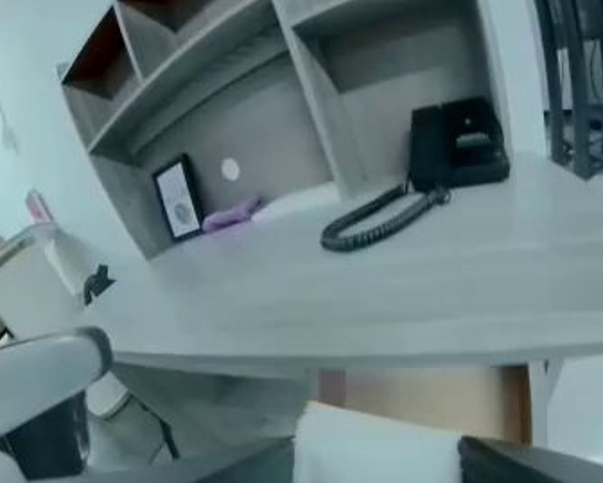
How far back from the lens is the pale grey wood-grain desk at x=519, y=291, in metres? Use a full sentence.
Seen from the camera, the pale grey wood-grain desk at x=519, y=291 lies at a depth of 0.112 metres.
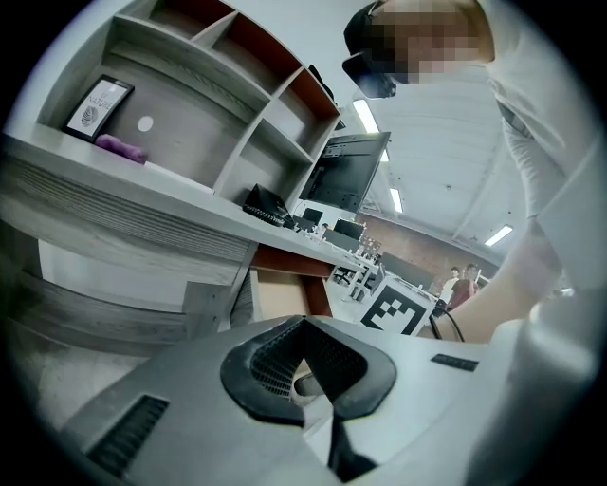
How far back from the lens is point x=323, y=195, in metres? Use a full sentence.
Seen from the camera, point x=323, y=195 lies at a depth of 1.065 metres.
